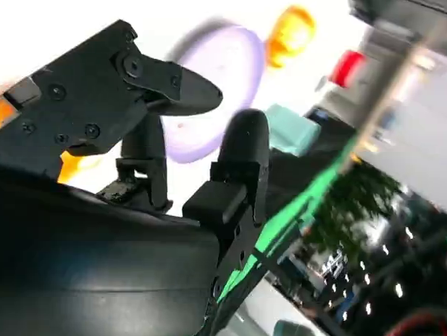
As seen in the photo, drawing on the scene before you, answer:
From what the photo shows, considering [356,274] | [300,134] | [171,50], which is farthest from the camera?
[356,274]

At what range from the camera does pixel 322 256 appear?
465.4 cm

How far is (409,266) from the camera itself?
4539 mm

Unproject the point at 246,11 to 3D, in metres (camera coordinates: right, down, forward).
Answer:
(0.029, -0.194, 0.352)

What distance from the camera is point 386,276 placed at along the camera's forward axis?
184.67 inches

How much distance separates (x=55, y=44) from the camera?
8.11 inches

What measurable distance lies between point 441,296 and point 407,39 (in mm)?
4222

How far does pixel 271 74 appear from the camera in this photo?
1.674 ft

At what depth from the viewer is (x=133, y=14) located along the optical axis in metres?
0.239

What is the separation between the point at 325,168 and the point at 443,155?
186.5 cm

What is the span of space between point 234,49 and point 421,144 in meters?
2.563

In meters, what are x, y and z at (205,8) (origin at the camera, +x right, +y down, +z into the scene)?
(-0.018, -0.168, 0.298)

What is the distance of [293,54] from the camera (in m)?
0.440

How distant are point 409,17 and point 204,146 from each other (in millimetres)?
2374

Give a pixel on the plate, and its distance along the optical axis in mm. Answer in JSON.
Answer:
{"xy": [234, 64], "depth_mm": 391}

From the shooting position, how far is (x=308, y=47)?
1.874 ft

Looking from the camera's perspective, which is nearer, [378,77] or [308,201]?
[308,201]

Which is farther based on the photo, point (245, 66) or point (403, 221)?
point (403, 221)
